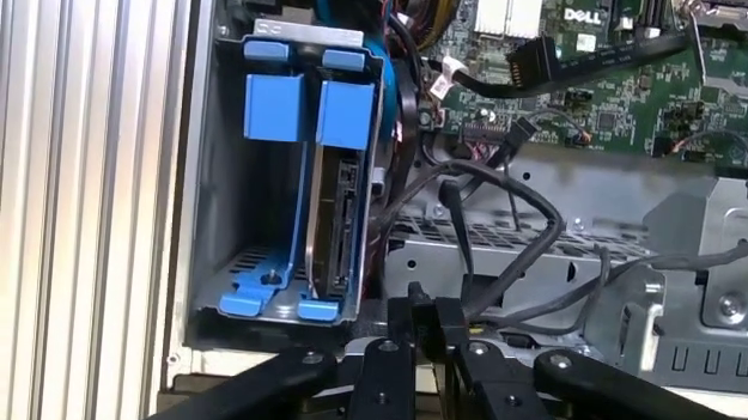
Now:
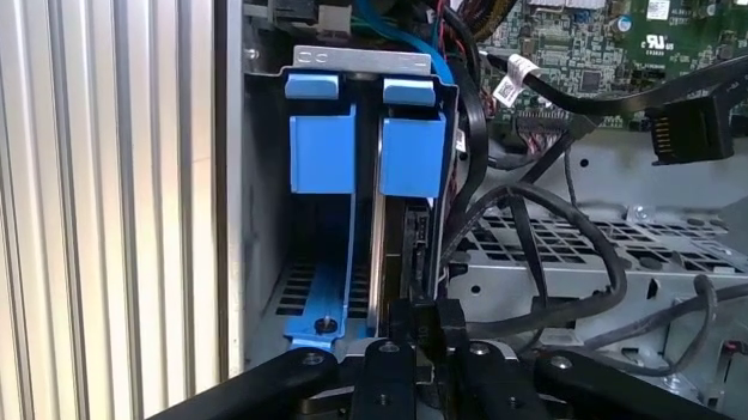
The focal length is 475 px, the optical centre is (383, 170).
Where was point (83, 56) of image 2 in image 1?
[85, 57]
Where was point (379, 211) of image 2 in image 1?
[318, 160]
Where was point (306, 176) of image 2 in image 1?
[257, 124]
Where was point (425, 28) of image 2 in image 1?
[374, 32]
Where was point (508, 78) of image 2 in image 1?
[442, 76]
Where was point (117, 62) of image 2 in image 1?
[115, 64]
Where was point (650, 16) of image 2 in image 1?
[579, 47]
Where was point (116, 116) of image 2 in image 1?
[108, 111]
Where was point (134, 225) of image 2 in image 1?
[112, 213]
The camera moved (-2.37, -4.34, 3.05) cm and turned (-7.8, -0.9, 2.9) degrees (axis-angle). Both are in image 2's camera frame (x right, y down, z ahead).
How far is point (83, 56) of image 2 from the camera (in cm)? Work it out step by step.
In image 1: (85, 57)
Lens distortion: small
Corrected for the turn = (85, 57) rotated by (7.8, 0.9, -2.9) degrees = (76, 3)
Disparity in y = 3 - 56 = -53 px
Pixels from centre = 3 - 170 = -167 px
Depth = (focal length · move down - pixels from centre · move ahead) / disparity = (475 · (-4.34) - (-167) · 3.05) / (-53) = (-2061.5 - (-509.35)) / (-53) = -1552.15 / (-53) = 29.3 cm
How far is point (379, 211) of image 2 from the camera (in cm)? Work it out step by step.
In image 1: (318, 160)
Lens distortion: small
Corrected for the turn = (318, 160) rotated by (7.8, 0.9, -2.9) degrees = (323, 98)
Disparity in y = 98 - 211 = -113 px
Pixels from centre = 98 - 170 = -72 px
Depth = (focal length · move down - pixels from centre · move ahead) / disparity = (475 · (-4.34) - (-72) · 3.05) / (-113) = (-2061.5 - (-219.6)) / (-113) = -1841.9 / (-113) = 16.3 cm
